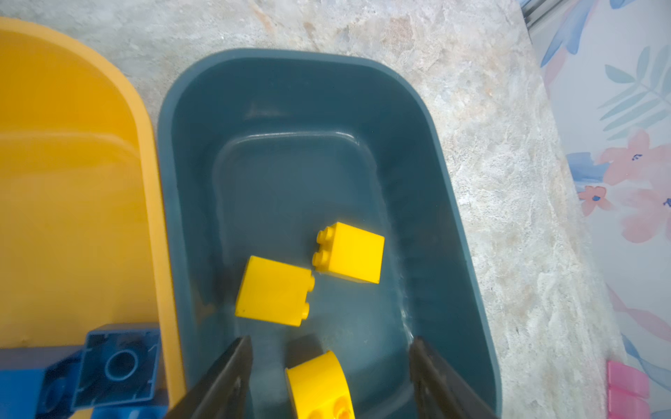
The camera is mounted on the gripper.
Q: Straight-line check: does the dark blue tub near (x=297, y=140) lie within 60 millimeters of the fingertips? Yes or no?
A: no
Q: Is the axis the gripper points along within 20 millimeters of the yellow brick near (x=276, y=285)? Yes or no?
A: no
